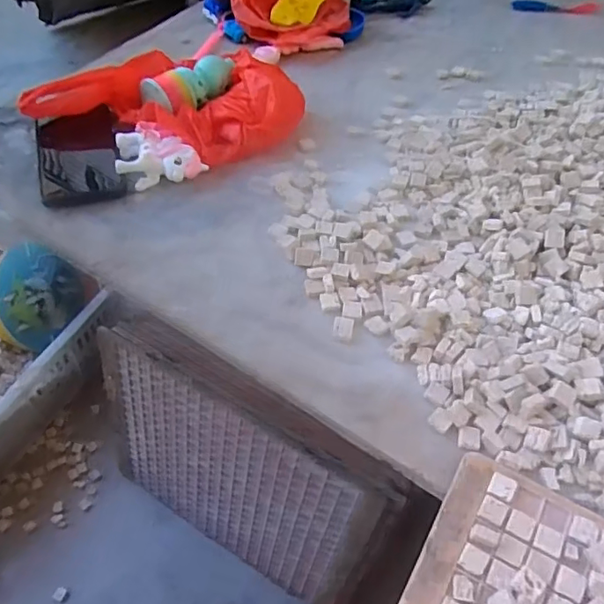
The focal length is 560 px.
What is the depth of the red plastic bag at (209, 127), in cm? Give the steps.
Edge pixels: (19, 111), (306, 106)
Actual size: about 30.8 cm
Size in pixels = sqrt((306 - 19)^2 + (111 - 106)^2) = 287 px
Depth = focal length * actual size / size in pixels = 560 * 30.8 / 287 = 60.1 cm
